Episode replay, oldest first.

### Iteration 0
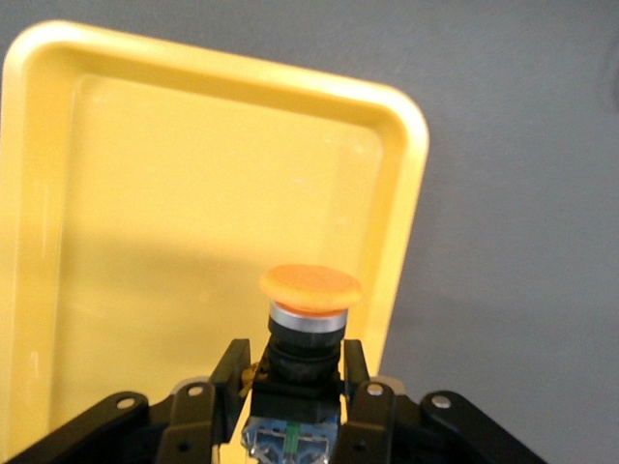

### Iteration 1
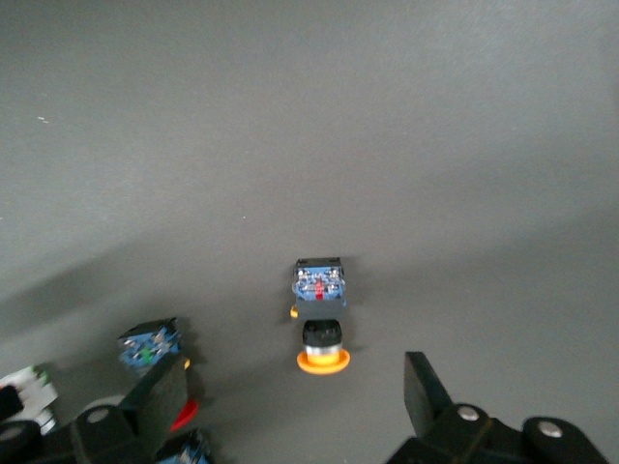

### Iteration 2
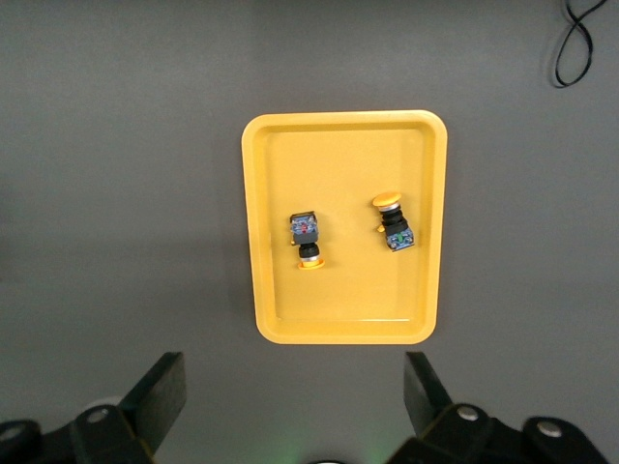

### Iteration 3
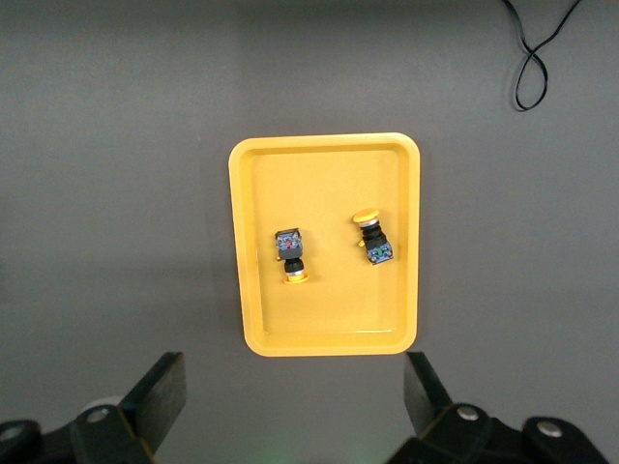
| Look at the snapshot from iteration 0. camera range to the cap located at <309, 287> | 12.8 cm. |
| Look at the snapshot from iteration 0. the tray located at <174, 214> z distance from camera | 26.8 cm. |
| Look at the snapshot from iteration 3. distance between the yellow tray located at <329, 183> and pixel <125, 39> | 35.1 cm. |
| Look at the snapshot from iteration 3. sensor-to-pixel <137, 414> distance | 11.5 cm. |
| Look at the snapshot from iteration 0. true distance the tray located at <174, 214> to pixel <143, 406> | 17.9 cm. |
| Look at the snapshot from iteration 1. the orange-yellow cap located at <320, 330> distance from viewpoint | 26.5 cm. |
